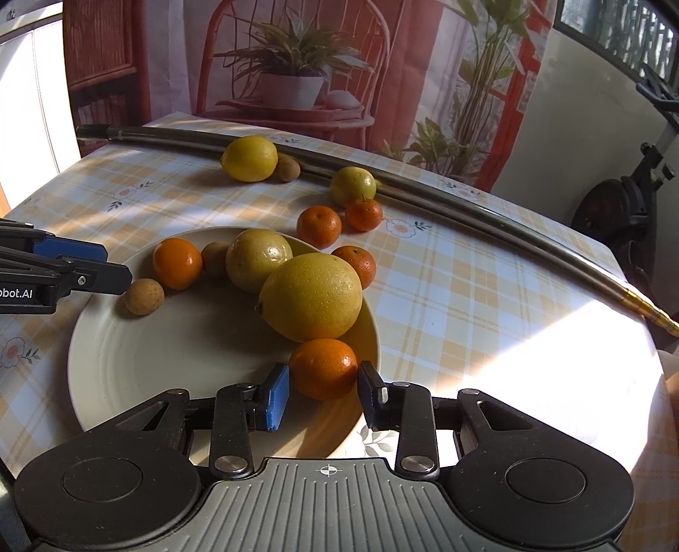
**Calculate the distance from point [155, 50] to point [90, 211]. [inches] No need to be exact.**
17

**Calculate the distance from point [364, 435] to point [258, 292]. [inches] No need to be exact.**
5

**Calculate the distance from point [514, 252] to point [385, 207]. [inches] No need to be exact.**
6

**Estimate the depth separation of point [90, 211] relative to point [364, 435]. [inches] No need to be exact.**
4

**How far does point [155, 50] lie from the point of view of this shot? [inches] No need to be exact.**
17

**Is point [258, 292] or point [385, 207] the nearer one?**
point [258, 292]

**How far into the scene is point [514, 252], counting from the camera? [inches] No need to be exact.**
13

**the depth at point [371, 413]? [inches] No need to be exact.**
4

